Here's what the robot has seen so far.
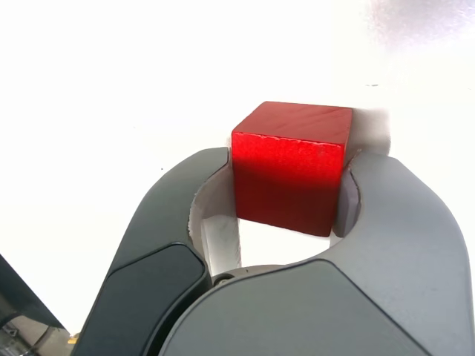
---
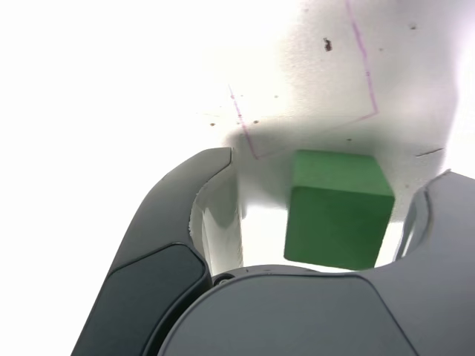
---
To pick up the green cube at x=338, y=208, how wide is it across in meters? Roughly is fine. Roughly 0.04 m.
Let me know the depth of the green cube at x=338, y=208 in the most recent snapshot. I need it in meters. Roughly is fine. Roughly 0.12 m.
